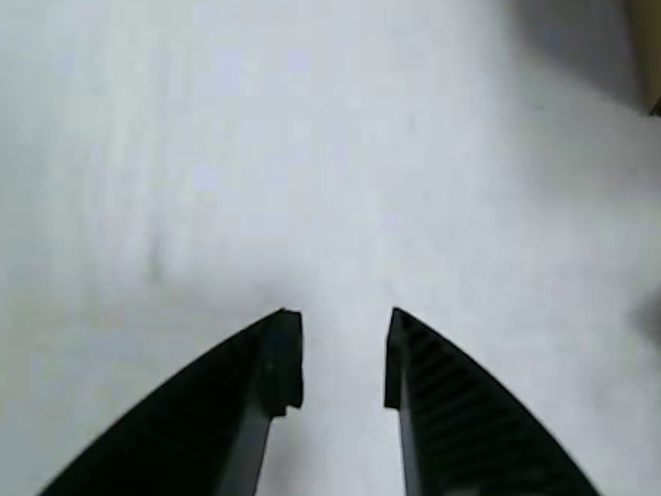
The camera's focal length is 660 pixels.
Query: From the surface at (x=209, y=43), how far is the surface at (x=642, y=66)?
(a) 12.2 cm (b) 59.3 cm (c) 20.7 cm (d) 35.0 cm
Result: a
Query: Check whether the distance from the camera to the surface at (x=175, y=204) exceeds 41 cm.
(a) No (b) Yes
Result: a
Query: What's the range from the camera to the surface at (x=124, y=167)?
(a) 19.0 cm (b) 10.8 cm (c) 33.5 cm (d) 6.1 cm
Result: a
Query: Between the surface at (x=175, y=204) and the surface at (x=270, y=101), what's the distance?
(a) 2.3 cm (b) 4.0 cm
Result: b
Query: what depth is the surface at (x=642, y=66) at
(a) 17.4 cm (b) 34.1 cm
Result: a
Query: Give the depth of the surface at (x=209, y=43) relative to the camera.
(a) 31.6 cm (b) 19.8 cm (c) 50.5 cm
Result: b
